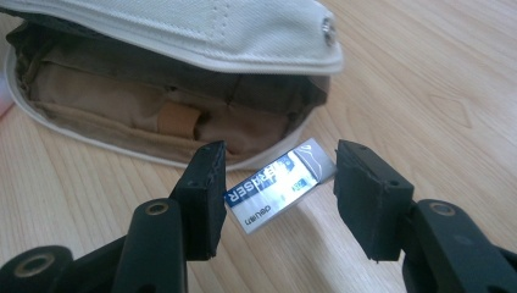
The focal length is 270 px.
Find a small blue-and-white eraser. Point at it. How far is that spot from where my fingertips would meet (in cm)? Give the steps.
Where the fingertips would meet: at (279, 161), depth ≈ 11.2 cm
Small blue-and-white eraser: at (272, 189), depth ≈ 8.6 cm
Ahead = object depth - fingertip depth = 8.6 - 11.2 = -2.6 cm
Right of the fingertips ≈ -0.4 cm
Down from the fingertips ≈ 0.8 cm
Total distance = √(ahead² + right² + down²) = √((-2.6)² + (-0.4)² + 0.8²) = 2.7 cm
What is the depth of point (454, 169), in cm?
15.2
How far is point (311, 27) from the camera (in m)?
0.095
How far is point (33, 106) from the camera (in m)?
0.180
